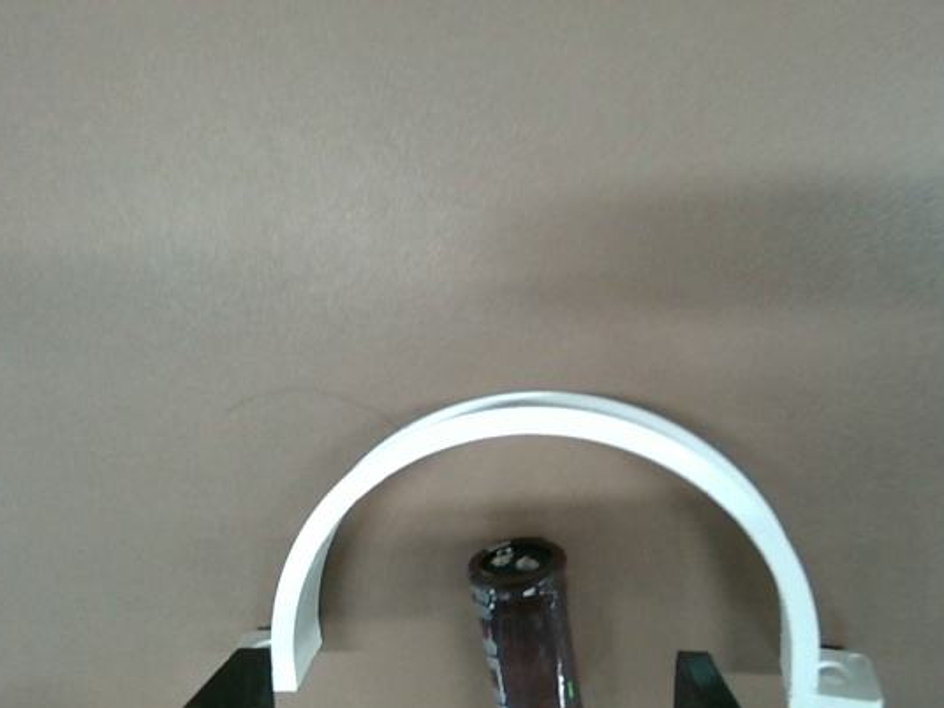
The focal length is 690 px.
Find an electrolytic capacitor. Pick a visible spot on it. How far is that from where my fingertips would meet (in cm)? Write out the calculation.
Where the fingertips would meet: at (473, 688), depth ≈ 16.4 cm
Electrolytic capacitor: at (525, 650), depth ≈ 19.5 cm
Forward = object depth - fingertip depth = 19.5 - 16.4 = 3.1 cm
Right of the fingertips ≈ 1.3 cm
Down from the fingertips ≈ 0.1 cm
Distance = √(forward² + right² + down²) = √(3.1² + 1.3² + 0.1²) = 3.4 cm
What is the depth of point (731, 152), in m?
0.179
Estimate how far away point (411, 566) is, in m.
0.221
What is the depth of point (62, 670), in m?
0.244
